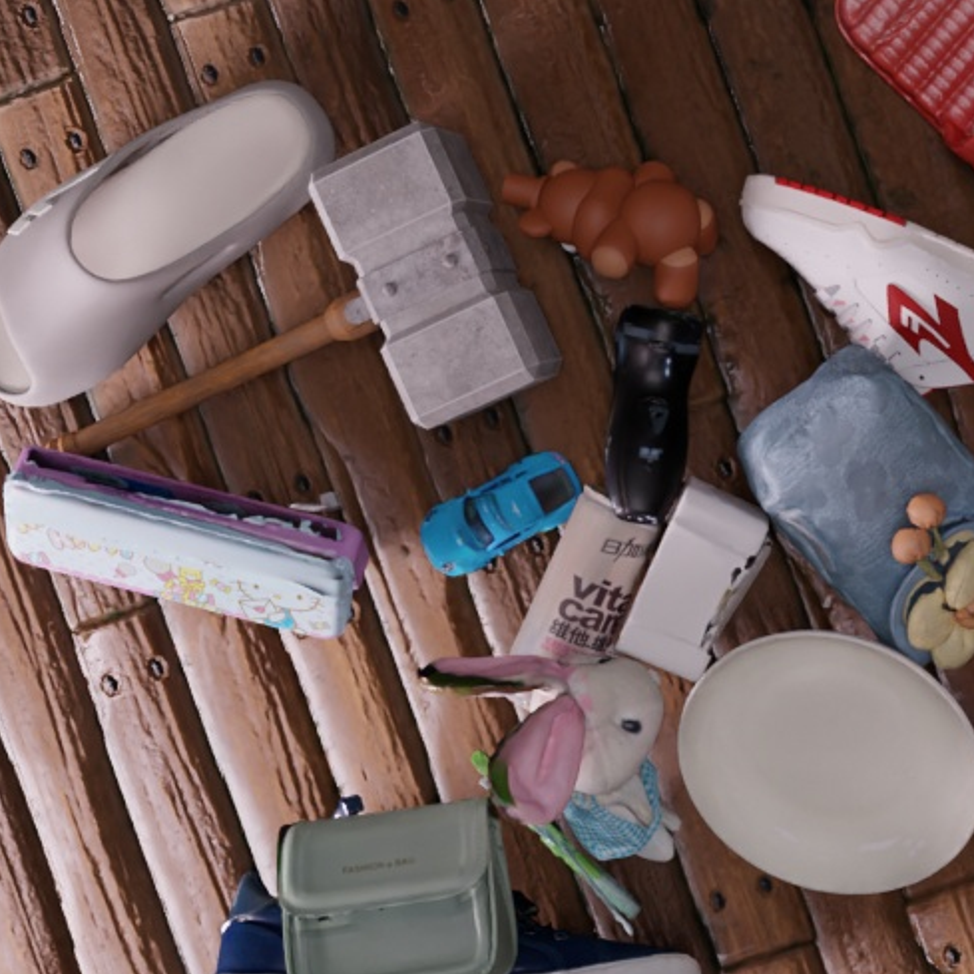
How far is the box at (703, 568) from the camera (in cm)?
107.3
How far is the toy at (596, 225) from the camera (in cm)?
109.6
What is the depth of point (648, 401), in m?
1.05
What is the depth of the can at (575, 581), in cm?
109.8
